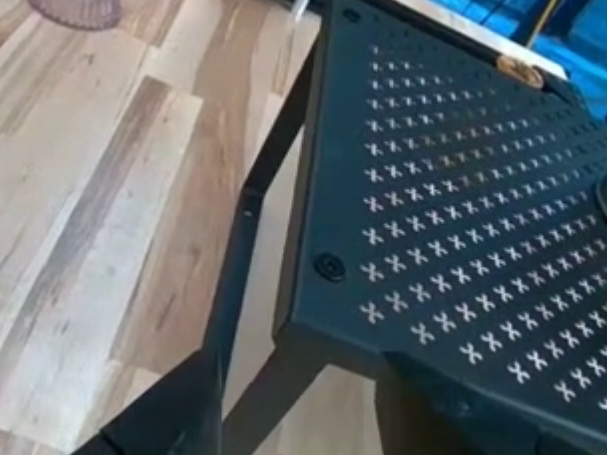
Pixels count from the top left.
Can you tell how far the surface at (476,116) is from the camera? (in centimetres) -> 29.8 cm
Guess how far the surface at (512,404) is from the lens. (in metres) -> 0.179 m
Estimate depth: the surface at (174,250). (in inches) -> 13.8 in
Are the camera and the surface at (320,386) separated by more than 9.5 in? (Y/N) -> Y
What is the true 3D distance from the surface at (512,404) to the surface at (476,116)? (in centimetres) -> 15.4 cm
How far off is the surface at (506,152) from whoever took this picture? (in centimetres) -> 28.7 cm
